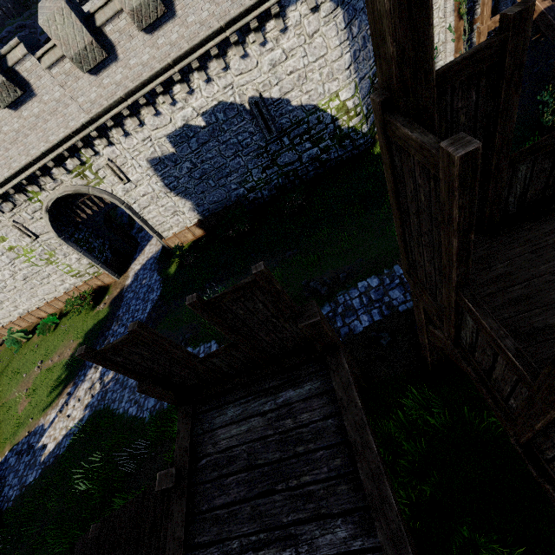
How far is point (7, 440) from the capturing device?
15.0 metres

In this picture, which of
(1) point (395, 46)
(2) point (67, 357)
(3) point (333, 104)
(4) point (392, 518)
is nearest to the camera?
(1) point (395, 46)

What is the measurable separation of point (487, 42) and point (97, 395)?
18.0 meters

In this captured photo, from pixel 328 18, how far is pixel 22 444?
2558 centimetres

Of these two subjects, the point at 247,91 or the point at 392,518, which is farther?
the point at 247,91

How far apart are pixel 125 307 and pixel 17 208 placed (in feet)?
26.4

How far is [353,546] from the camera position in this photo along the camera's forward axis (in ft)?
10.6

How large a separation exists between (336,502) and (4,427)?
21.7 m

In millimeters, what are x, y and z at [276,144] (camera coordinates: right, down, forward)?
(-74, -7529, 15695)

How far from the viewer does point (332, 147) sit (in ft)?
53.6

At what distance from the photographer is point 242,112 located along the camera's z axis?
1429cm

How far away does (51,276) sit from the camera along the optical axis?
19.8 meters

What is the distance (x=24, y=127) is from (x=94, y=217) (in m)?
7.53

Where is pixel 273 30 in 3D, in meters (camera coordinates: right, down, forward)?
(-0.17, -10.86, 12.22)

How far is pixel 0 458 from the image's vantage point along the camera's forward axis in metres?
14.7

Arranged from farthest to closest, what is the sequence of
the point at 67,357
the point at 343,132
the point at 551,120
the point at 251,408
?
the point at 67,357 → the point at 343,132 → the point at 551,120 → the point at 251,408

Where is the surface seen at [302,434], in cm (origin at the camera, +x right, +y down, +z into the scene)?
(37, 236, 417)

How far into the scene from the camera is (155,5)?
10508 mm

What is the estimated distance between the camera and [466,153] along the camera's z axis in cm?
135

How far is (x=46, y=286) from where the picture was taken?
20406 millimetres

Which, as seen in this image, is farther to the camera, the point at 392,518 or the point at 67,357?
the point at 67,357

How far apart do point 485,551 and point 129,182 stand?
19029 mm
